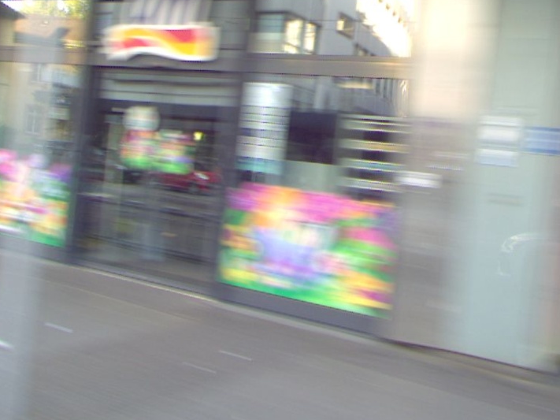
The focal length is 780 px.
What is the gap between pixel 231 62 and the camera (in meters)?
7.38

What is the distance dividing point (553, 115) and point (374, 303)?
2.06 meters

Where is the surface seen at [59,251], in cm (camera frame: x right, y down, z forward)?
(-234, 42, 837)

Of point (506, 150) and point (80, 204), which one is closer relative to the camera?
point (506, 150)

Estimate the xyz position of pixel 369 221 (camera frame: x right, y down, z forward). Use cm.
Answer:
(77, 10, 659)

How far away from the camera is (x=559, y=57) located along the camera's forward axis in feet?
18.9

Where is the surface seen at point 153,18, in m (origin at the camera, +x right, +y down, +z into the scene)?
(-1.27, -1.86, 7.84)

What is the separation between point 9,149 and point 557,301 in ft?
22.6

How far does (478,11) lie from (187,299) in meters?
3.61

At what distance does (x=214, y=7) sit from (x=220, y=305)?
122 inches

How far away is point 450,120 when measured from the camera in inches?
243

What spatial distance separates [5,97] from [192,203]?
7.54 metres

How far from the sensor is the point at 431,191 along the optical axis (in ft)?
20.4

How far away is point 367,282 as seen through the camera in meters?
6.60

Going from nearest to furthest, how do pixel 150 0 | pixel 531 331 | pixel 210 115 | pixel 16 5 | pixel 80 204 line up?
pixel 531 331 < pixel 150 0 < pixel 80 204 < pixel 16 5 < pixel 210 115

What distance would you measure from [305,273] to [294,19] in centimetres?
244

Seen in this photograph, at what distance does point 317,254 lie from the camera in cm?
686

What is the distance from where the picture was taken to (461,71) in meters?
6.12

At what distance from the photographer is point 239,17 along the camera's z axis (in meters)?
8.82

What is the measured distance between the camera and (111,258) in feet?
29.9

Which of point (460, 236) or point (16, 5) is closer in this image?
point (460, 236)

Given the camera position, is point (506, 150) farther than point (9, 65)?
No

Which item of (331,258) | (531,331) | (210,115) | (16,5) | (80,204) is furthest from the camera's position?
(210,115)
